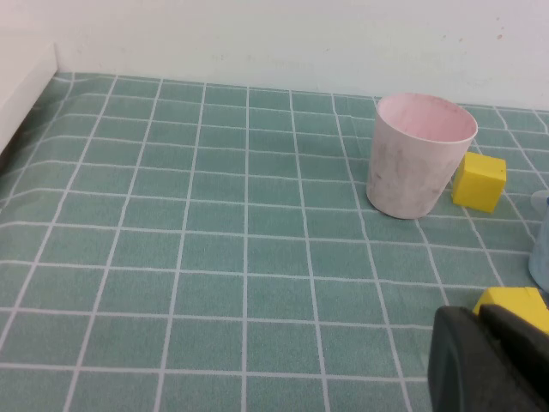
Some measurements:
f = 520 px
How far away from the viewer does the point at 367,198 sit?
Around 46.8 cm.

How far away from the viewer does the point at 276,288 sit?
Around 37.2 cm.

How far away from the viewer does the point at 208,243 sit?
Around 39.9 cm.

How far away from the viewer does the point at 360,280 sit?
Around 38.8 cm.

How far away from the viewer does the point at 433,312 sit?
Around 37.1 cm.

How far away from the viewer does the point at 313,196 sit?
Around 46.1 cm.

